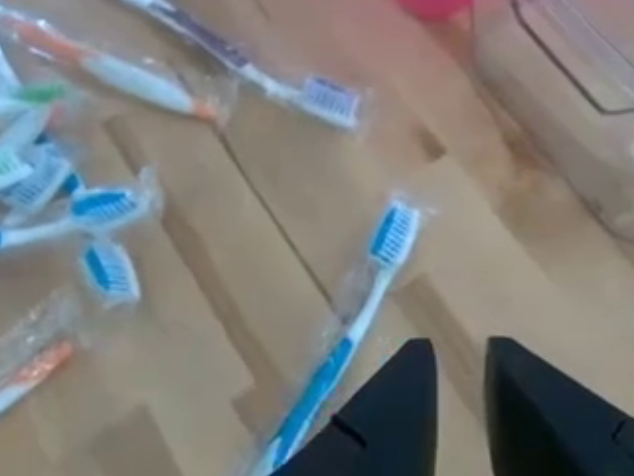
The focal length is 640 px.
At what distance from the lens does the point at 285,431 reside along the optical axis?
0.26 meters

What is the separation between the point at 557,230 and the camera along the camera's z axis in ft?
0.94

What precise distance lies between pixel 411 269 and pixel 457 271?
0.02m

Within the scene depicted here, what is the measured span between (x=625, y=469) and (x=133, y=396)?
252 mm

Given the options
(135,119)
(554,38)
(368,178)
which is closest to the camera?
(554,38)

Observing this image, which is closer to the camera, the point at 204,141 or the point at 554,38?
the point at 554,38

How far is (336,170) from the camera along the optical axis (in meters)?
0.31

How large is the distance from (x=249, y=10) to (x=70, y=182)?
127mm

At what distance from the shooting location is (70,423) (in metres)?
0.28

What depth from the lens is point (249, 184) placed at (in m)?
0.31

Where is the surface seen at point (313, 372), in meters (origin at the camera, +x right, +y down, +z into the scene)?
(-0.001, 0.057, 0.276)

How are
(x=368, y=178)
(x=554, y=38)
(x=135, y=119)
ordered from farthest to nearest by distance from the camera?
(x=135, y=119) → (x=368, y=178) → (x=554, y=38)

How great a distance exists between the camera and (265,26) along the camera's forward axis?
347 millimetres

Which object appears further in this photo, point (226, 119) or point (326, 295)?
point (226, 119)

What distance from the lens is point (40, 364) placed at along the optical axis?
290 millimetres

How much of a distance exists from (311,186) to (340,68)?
68 mm

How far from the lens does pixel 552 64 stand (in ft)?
0.78

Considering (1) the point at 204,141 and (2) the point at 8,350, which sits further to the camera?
(1) the point at 204,141

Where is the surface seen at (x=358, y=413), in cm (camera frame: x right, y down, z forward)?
(0.5, 2.1, 7.5)

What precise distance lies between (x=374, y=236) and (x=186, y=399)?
10.8 cm

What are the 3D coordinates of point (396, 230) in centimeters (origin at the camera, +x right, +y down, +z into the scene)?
(3.5, -0.3, 28.0)

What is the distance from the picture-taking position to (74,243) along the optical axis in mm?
304

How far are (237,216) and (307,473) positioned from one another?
9.85 inches
